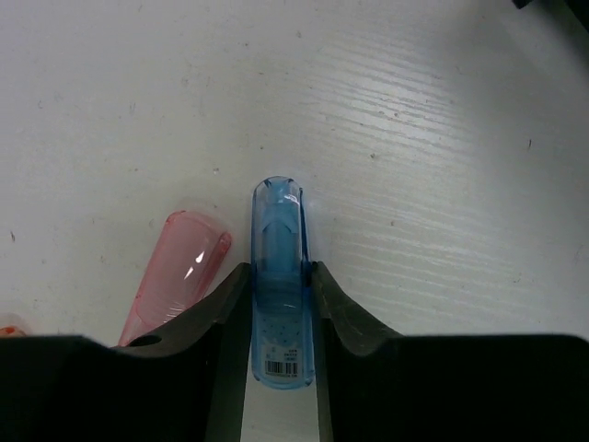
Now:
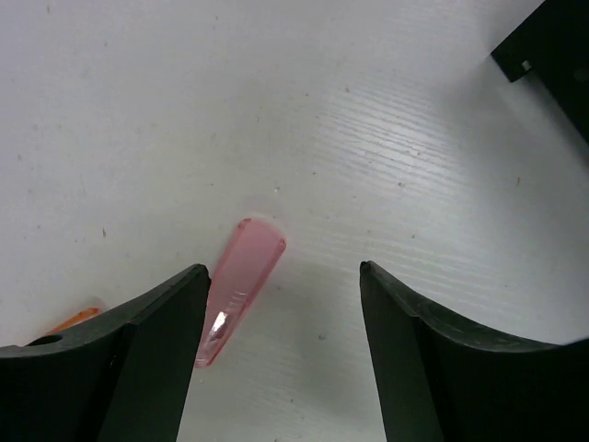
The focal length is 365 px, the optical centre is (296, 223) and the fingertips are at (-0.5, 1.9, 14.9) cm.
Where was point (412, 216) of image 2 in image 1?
[390, 197]
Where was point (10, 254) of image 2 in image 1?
out of view
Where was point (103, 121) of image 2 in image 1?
out of view
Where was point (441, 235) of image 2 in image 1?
[429, 219]
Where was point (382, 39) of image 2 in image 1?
out of view
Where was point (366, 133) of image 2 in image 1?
[327, 90]
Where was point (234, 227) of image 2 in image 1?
[165, 222]
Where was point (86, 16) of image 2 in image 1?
out of view
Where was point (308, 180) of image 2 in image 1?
[255, 156]
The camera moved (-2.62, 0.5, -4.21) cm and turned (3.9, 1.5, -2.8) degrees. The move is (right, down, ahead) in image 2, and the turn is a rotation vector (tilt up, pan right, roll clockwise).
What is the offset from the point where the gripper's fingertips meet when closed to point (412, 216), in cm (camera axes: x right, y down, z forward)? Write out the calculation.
Match in image 1: (390, 197)
Lens distortion: small
Without the rotation = (390, 197) rotated by (-3.9, -1.5, 2.8) degrees = (380, 226)
Shift in x = 380 - 412 = -32 px
Pixels from centre = 380 - 296 = 84 px
Depth = (focal length * move right - pixels from centre * move ahead) / shift = (365 * (-2.62) - 84 * (-4.21)) / (-32) = (-956.3 - (-353.64)) / (-32) = -602.66 / (-32) = 18.8 cm
Right of the camera = (x - centre x) * depth / focal length = (412 - 296) * 18.8 / 365 = 6.0 cm
Down from the camera = (y - centre y) * depth / focal length = (216 - 223) * 18.8 / 365 = -0.4 cm
From the fingertips = (right, down, depth) - fingertips = (6.0, -0.4, 18.8) - (-0.5, 1.9, 14.9) = (6.5, -2.3, 3.9) cm
Between the fingers? no
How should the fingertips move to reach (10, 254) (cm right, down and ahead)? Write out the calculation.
Match in image 1: out of view, so can't triangulate
Depth by eye ~ 20.5 cm
Right of the camera ~ -16.3 cm
Down from the camera ~ 1.8 cm
From the fingertips = (right, down, depth) - fingertips = (-16.3, 1.8, 20.5) - (-0.5, 1.9, 14.9) = (-15.8, -0.1, 5.6) cm
Between the fingers? no
